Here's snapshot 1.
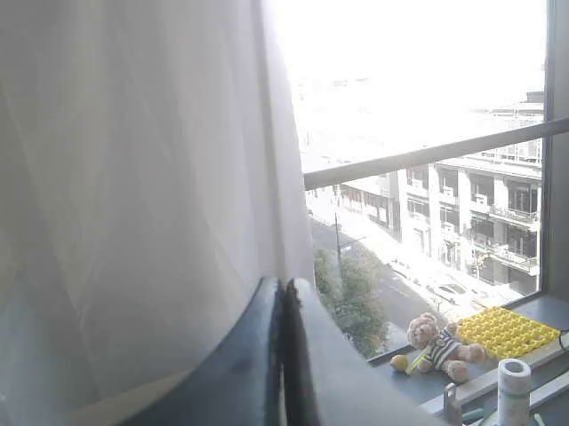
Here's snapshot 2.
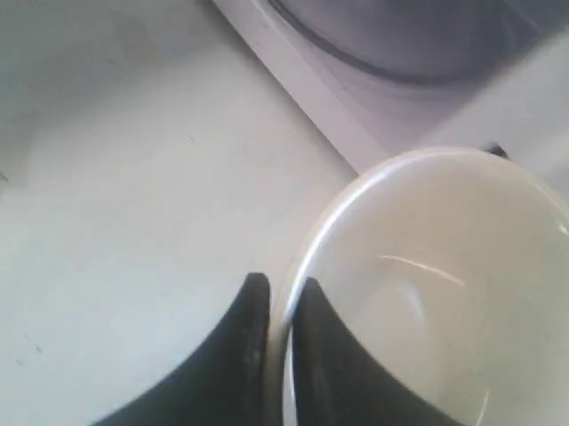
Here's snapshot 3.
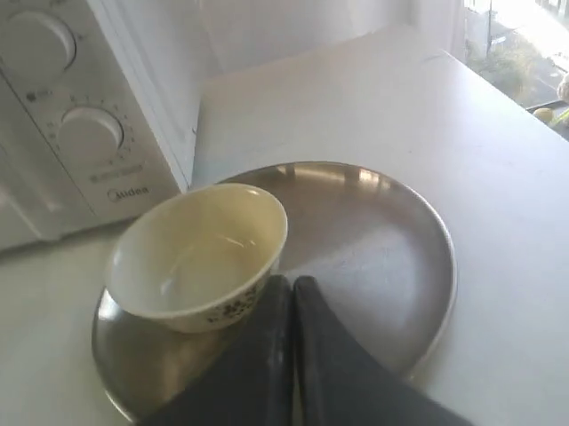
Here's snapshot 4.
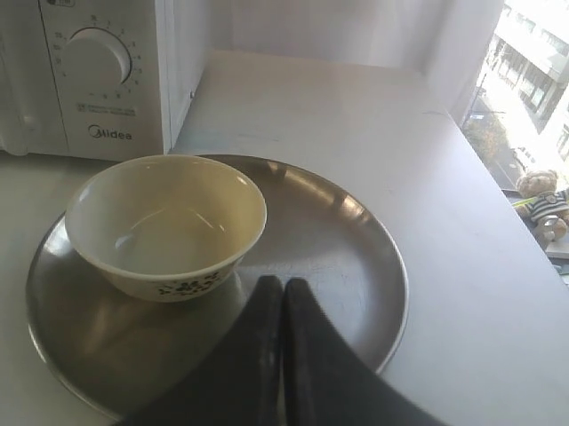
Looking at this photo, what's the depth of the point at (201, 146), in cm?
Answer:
48.6
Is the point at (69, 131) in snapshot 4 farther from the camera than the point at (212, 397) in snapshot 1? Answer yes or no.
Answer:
yes
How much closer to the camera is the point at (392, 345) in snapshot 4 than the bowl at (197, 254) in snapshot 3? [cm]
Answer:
8.9
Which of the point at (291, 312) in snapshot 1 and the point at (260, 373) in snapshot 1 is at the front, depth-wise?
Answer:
point at (260, 373) in snapshot 1
